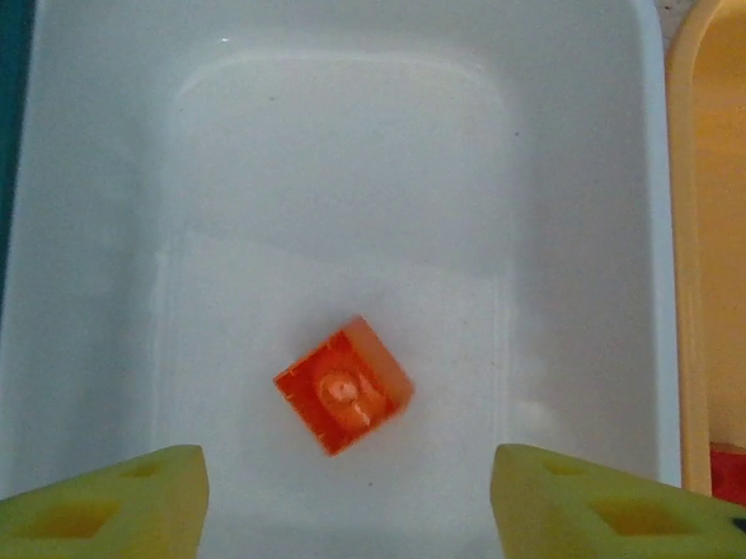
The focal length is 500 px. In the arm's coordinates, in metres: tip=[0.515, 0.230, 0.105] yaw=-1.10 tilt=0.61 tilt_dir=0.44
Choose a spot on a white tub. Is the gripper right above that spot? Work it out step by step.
White tub: at (314, 127)
Going straight down, the gripper lands at: (342, 423)
Offset right in the image ≈ -0.010 m
Offset up in the image ≈ 0.106 m
Image right, in the arm's axes = (cos(yaw), sin(yaw)) = (cos(-1.10), sin(-1.10)) = (0.454, -0.891)
Image up, in the arm's axes = (-sin(yaw), cos(yaw)) = (0.891, 0.454)
Move = offset right × image right + offset up × image up = -0.010 × (0.454, -0.891) + 0.106 × (0.891, 0.454) = (0.090, 0.057) m
Goal = tip + move = (0.515, 0.230) + (0.090, 0.057) = (0.605, 0.287) m
Distance to move = √(0.090² + 0.057²) = 0.107 m
Lined up (within 0.02 m)? 0.107 ≥ 0.02, so no
